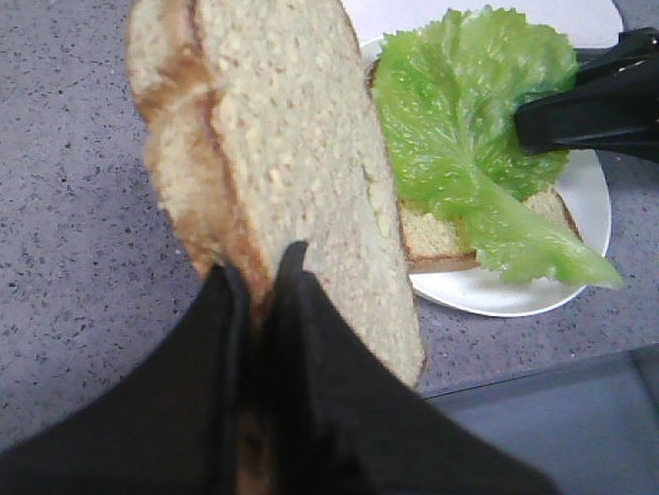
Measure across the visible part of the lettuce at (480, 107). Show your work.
Real size ≈ 14.7 cm
Edges: (461, 13), (517, 280)
Size in pixels = √((517 − 461)² + (280 − 13)²) = 273 px
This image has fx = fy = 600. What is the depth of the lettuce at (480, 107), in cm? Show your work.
Distance from the camera = focal length × real size / size in pixels = 600 × 14.7 / 273 = 32.3 cm
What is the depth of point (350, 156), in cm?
16.7
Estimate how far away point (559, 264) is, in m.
0.302
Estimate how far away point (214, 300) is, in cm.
10.2
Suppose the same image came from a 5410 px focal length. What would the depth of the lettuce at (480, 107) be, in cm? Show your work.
Distance from the camera = focal length × real size / size in pixels = 5410 × 14.7 / 273 = 291.3 cm
